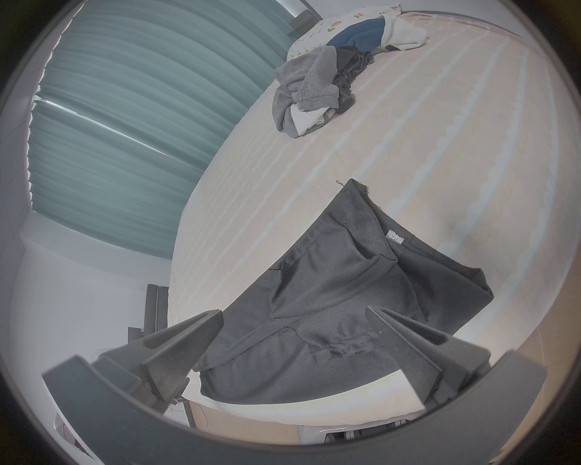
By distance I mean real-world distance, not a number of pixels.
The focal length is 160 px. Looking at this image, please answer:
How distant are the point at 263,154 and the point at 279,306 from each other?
42.8 cm

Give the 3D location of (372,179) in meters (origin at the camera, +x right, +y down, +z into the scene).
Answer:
(0.115, -0.075, 0.198)

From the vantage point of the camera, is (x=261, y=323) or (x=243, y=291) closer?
(x=261, y=323)

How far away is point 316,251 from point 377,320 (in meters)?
0.15

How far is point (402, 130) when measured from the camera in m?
0.18

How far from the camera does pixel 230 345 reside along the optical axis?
0.27m

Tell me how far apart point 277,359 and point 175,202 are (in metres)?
2.01

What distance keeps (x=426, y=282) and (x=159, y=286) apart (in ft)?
9.00

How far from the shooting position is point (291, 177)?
32.0cm

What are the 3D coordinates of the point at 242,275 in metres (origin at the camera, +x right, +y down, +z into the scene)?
(-0.104, 0.094, 0.331)

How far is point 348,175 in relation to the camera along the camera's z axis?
22.7 cm

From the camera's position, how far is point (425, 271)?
0.12 m

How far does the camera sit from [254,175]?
1.460 feet

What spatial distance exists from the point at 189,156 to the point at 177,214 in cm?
78.9

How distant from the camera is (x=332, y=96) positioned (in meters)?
0.24

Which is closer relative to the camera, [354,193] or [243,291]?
[354,193]

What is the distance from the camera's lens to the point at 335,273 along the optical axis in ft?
0.60

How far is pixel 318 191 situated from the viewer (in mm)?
257

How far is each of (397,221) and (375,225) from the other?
3.2 centimetres

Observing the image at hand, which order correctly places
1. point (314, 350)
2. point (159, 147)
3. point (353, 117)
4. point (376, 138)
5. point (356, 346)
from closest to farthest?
1. point (356, 346)
2. point (314, 350)
3. point (376, 138)
4. point (353, 117)
5. point (159, 147)

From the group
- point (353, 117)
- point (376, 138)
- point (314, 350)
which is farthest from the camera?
point (353, 117)

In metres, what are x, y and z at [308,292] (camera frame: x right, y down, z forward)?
(0.024, 0.080, 0.200)

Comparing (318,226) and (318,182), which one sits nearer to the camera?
(318,226)
